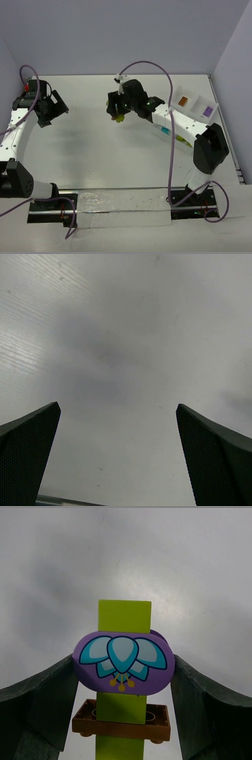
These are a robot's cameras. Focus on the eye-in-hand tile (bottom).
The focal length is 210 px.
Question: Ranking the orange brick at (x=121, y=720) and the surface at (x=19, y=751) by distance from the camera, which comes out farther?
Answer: The orange brick at (x=121, y=720).

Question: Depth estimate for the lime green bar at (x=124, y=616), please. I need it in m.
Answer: 0.118 metres.

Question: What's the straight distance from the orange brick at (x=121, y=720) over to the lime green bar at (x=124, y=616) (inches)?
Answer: 2.5 inches.

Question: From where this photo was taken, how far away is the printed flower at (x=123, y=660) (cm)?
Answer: 11.8 centimetres.

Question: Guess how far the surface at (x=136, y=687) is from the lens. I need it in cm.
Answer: 11.9 centimetres.

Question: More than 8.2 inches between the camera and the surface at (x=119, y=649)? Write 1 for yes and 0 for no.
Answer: 0

